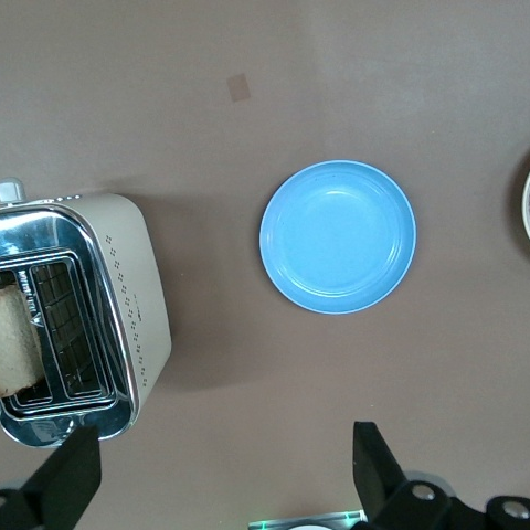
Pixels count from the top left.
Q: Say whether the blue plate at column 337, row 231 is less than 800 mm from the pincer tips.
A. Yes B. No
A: A
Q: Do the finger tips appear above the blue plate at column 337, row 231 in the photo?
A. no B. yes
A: A
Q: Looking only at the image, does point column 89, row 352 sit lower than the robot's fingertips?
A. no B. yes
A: A
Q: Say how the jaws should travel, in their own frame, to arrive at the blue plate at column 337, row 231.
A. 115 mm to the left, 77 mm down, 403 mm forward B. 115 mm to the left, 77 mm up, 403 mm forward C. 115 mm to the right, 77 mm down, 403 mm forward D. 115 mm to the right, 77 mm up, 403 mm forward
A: D
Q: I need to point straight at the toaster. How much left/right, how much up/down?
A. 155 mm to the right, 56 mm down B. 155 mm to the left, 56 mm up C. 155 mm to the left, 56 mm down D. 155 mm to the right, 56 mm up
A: B
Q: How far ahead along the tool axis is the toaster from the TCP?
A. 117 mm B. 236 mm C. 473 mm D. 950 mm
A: B
